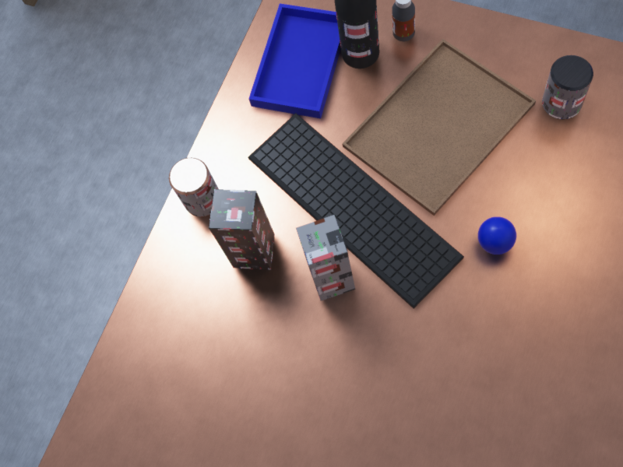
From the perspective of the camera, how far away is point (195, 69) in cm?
281.2

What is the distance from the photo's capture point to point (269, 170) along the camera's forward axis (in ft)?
5.108

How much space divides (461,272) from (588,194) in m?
0.273

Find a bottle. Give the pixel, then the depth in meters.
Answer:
(403, 19), 1.578 meters

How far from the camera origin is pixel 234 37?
2.843 m

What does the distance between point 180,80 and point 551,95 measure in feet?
5.274

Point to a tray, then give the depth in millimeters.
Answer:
[297, 61], 1652 millimeters

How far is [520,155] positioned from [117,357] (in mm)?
825

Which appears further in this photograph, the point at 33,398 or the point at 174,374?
the point at 33,398

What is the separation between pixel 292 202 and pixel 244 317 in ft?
0.777

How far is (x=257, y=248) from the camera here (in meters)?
1.396

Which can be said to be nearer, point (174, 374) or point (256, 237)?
point (256, 237)

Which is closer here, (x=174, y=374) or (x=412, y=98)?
(x=174, y=374)

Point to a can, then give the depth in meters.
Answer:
(193, 185), 1.455 meters

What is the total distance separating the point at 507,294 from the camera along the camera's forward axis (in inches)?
56.33

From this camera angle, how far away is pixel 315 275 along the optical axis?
1339 millimetres

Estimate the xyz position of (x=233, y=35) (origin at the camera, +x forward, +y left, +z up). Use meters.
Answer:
(2.847, 0.272, 0.689)

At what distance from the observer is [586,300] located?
1412 mm

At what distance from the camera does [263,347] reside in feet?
4.741

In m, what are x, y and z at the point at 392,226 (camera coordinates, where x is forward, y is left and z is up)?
(1.486, -0.146, 0.012)
